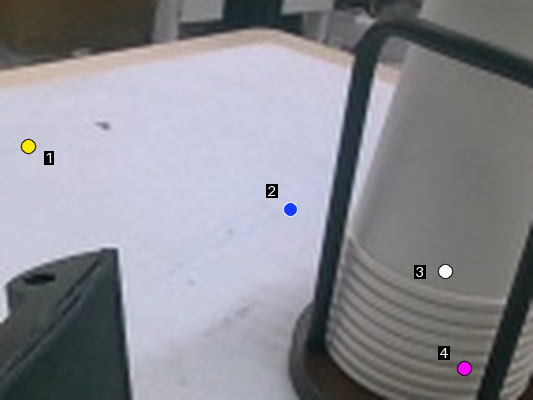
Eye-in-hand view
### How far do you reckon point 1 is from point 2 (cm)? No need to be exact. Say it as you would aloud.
fourteen centimetres

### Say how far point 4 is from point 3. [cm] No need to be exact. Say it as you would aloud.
three centimetres

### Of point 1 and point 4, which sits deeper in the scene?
point 1

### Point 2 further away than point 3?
yes

